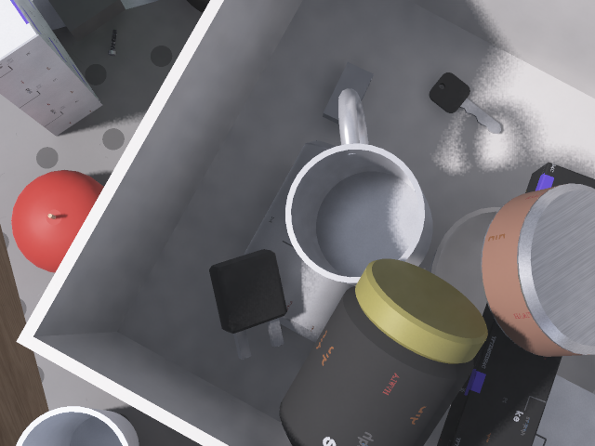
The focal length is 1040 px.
Behind the plug seen at (249,296), at a greater camera distance, sits the key seen at (458,99), by 4 in.
Straight-line distance, the plug seen at (249,296) to the key seen at (458,99): 8 in.
The estimated distance from the can seen at (544,270) to the mug seen at (356,204) is 6 in.
The nearer to the camera, of the mug seen at (356,204) and the can seen at (544,270), is the can.
